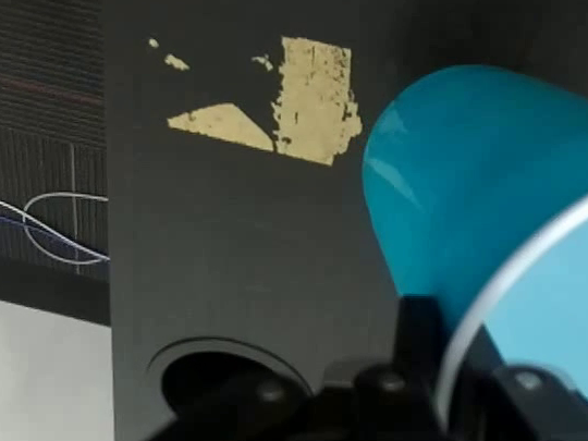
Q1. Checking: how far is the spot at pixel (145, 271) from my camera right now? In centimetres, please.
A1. 36.3 centimetres

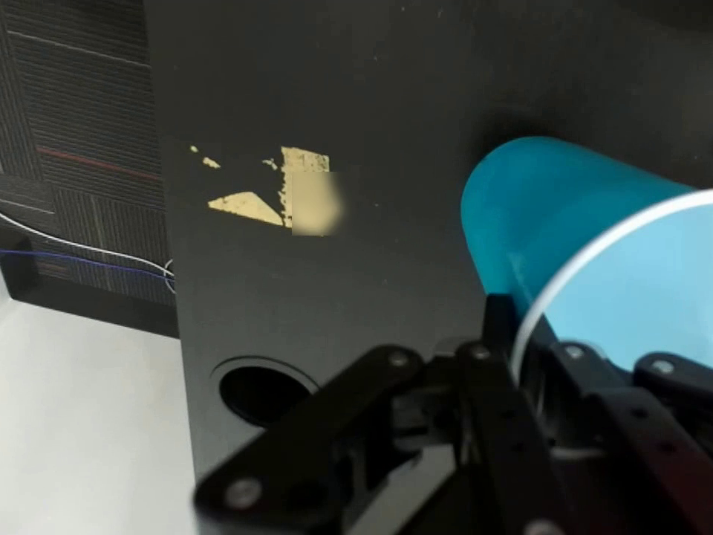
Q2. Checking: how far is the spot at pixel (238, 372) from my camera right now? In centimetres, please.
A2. 40.1 centimetres

